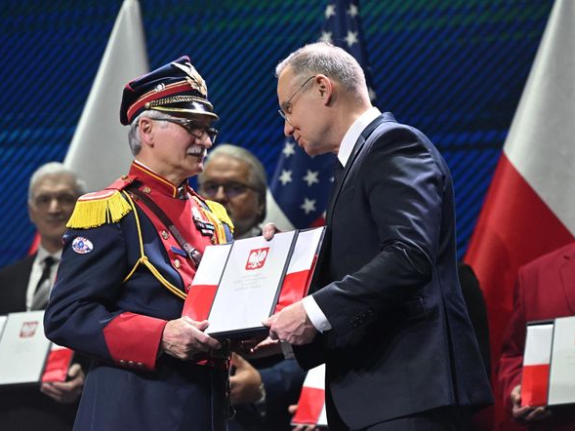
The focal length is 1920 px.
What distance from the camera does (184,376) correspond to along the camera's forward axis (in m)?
5.25

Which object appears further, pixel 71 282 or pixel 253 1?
pixel 253 1

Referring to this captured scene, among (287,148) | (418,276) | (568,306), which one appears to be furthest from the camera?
(287,148)

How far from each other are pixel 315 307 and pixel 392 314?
245mm

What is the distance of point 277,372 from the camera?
7984 mm

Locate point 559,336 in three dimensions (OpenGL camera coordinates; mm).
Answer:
(1018, -454, -7168)

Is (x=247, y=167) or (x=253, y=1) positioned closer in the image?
(x=247, y=167)

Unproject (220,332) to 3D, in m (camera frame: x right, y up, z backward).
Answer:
(-0.17, -0.30, -4.87)

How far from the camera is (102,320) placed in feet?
16.8

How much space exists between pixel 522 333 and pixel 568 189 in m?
1.49

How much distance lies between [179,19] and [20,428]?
13.4 feet

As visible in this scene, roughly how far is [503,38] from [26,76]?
3.28 metres

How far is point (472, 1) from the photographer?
10.8 metres

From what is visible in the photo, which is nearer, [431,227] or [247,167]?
[431,227]

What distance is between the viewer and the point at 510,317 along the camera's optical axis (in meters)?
9.23

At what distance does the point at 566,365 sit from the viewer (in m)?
7.02

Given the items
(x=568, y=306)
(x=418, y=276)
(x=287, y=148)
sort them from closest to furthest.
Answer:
1. (x=418, y=276)
2. (x=568, y=306)
3. (x=287, y=148)

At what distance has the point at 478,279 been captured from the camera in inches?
368

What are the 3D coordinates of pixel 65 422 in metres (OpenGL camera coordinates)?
(-0.96, -0.90, -8.31)

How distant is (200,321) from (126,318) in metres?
0.23

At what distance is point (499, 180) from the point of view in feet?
32.1

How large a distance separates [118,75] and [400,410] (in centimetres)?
685

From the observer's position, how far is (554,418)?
7.49m
